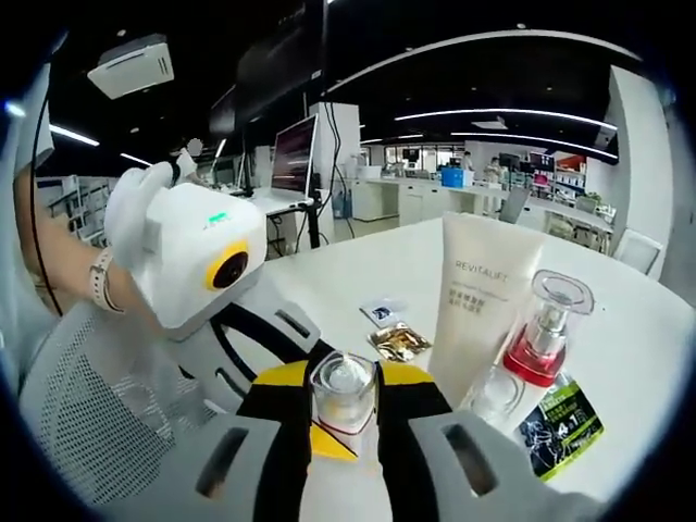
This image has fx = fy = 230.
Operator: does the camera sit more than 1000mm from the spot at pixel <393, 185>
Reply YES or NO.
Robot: YES
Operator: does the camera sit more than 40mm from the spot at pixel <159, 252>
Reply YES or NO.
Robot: YES
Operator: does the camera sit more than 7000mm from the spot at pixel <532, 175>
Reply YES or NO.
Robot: NO
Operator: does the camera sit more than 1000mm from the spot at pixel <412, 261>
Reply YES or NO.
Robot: NO
